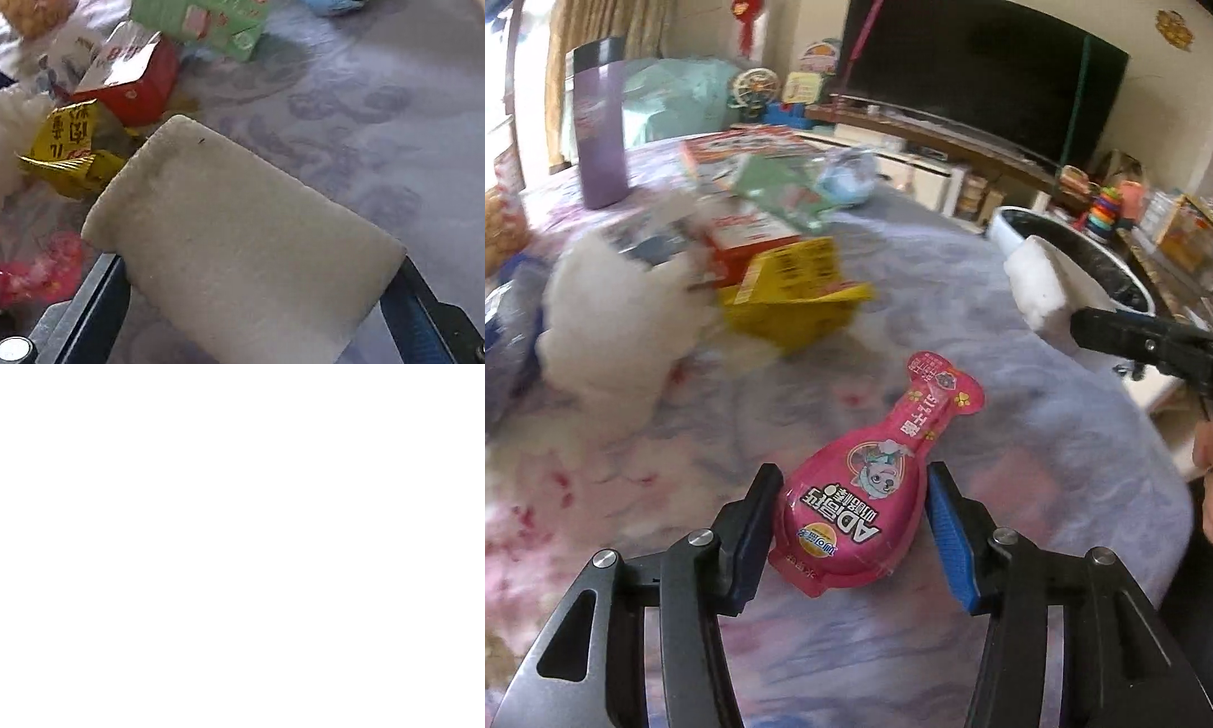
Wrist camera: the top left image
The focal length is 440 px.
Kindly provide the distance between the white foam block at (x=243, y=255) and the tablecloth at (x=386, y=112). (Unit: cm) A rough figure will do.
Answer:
Best guess: 11 cm.
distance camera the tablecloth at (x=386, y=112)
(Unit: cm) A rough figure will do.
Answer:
Estimated at 19 cm.
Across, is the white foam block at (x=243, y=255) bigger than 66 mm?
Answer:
no
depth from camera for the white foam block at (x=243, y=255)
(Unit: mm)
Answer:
108 mm from the camera.
